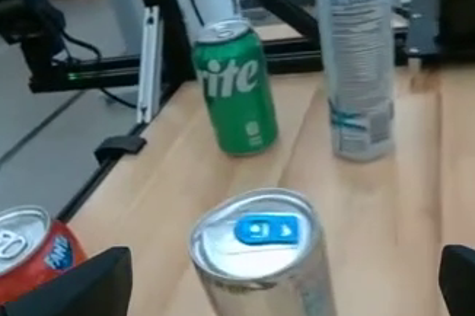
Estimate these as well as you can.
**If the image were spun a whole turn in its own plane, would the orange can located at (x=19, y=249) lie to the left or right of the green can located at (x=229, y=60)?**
Left.

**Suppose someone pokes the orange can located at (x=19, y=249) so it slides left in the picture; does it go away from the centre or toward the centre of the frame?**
Away from the centre.

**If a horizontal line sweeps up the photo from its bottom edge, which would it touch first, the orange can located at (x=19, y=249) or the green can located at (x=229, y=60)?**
The orange can.

